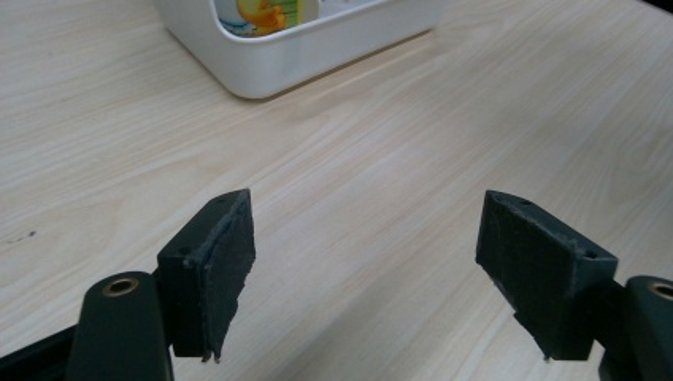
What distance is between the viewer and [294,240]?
7.02 inches

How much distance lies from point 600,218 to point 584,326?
0.180 meters

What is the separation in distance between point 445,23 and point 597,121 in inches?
6.21

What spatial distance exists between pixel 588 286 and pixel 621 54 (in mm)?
378

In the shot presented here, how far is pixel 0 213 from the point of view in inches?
6.59

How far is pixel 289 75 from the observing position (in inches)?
8.94

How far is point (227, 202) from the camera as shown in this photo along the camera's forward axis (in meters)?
0.090

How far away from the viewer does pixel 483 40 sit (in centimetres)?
31.7

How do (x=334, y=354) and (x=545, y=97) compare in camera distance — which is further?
(x=545, y=97)

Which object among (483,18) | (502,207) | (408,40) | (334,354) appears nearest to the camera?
(502,207)

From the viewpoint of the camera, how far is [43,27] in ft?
0.825

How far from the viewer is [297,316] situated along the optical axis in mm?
157

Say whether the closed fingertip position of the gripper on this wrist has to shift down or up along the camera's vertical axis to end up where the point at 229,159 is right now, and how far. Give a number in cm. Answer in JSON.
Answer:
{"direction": "up", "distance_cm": 2.6}

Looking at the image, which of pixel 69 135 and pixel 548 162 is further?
pixel 548 162

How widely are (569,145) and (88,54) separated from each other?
349mm

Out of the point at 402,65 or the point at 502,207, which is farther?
the point at 402,65

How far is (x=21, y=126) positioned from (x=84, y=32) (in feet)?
0.322

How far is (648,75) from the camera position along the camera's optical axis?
315 millimetres

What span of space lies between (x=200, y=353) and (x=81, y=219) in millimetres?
143

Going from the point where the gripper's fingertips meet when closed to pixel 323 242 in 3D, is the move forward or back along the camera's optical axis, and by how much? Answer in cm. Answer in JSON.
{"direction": "forward", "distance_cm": 6.6}

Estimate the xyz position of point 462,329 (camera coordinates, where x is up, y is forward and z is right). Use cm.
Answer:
(-6.6, 16.3, 6.0)

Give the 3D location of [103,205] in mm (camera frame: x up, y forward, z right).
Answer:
(-8, 176, -120)

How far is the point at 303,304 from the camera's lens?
0.161 meters

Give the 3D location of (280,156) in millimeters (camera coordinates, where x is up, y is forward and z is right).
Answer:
(21, 209, -34)

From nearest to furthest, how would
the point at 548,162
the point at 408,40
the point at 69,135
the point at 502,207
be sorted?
the point at 502,207, the point at 69,135, the point at 548,162, the point at 408,40

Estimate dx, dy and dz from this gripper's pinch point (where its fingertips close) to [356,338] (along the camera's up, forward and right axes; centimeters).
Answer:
(-5.9, 4.1, -0.1)

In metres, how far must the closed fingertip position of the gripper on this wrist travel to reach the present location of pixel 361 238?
0.073
